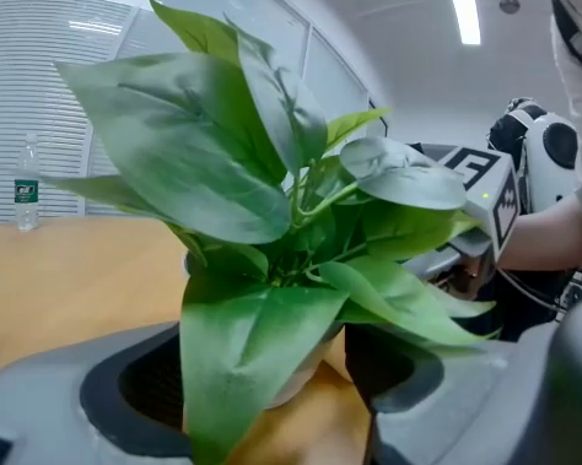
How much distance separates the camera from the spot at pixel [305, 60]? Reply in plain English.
Roughly 3.7 feet from the viewpoint.
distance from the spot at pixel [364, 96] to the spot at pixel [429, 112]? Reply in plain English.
4.6 feet or so.
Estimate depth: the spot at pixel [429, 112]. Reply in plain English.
The camera is 7.5 feet from the spot at pixel [429, 112].
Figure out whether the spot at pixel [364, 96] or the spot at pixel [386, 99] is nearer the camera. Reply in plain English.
The spot at pixel [364, 96] is closer to the camera.
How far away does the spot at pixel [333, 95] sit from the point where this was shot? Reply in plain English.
4.7 feet from the camera.
